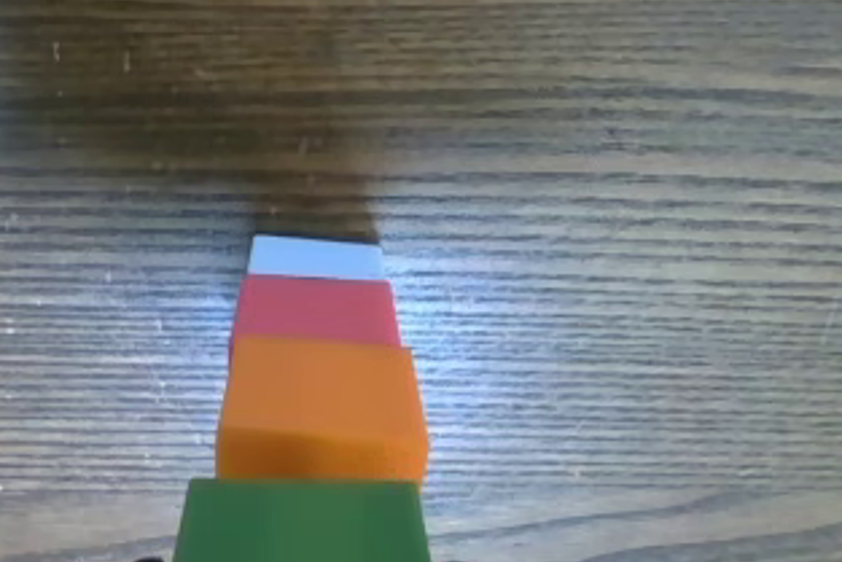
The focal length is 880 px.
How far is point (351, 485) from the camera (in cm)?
9.9
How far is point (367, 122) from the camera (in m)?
0.17
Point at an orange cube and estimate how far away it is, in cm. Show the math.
Position in the image: (326, 404)
Edge pixels: (225, 407), (421, 410)
Size in the image = sqrt((421 - 225)^2 + (410 - 407)^2) = 196 px
Real size: about 2.6 cm
Distance from the camera = focal length * real size / size in the image = 880 * 2.6 / 196 = 11.7 cm
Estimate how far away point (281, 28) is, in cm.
15.9
